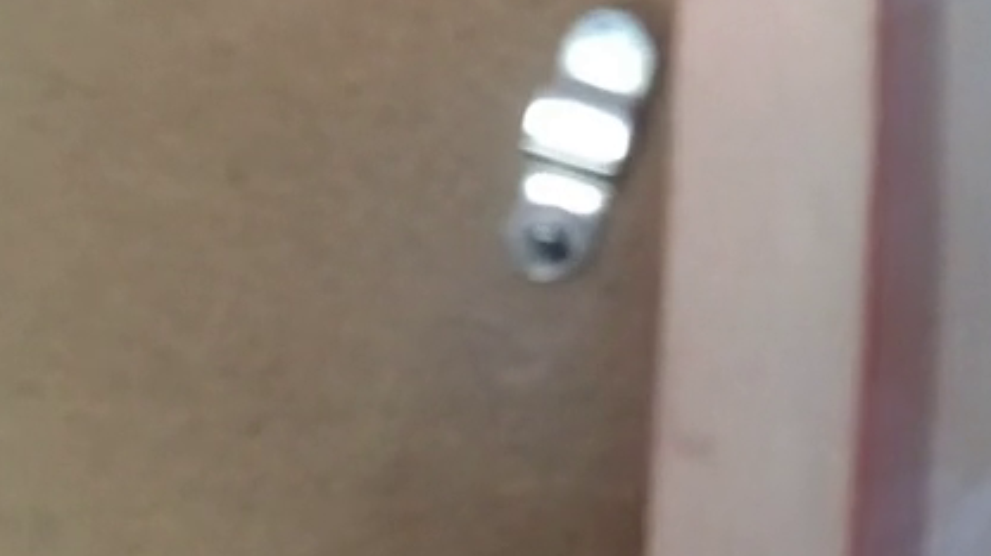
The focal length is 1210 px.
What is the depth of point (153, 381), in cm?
11.2
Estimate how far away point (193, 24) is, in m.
0.115
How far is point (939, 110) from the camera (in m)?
0.107
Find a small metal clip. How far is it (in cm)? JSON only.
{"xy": [581, 127], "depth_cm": 10.6}
